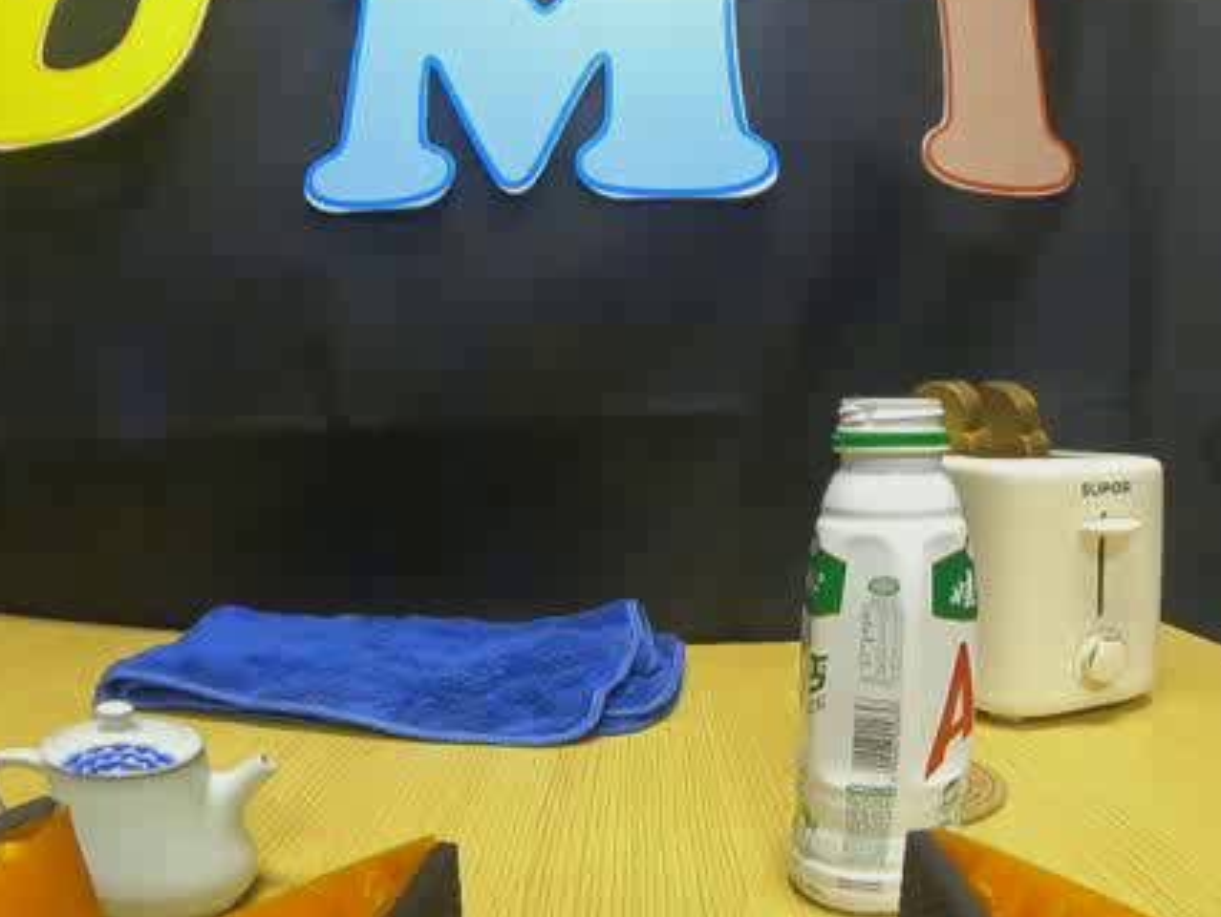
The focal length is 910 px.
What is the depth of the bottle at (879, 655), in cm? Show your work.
Physical size ≈ 5.5 cm
Edges: (805, 651), (971, 660)
Size in pixels = sqrt((971 - 805)^2 + (660 - 651)^2) = 166 px
Depth = focal length * physical size / size in pixels = 910 * 5.5 / 166 = 30.2 cm
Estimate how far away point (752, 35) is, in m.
0.65
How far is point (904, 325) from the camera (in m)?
0.68
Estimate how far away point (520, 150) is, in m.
0.62
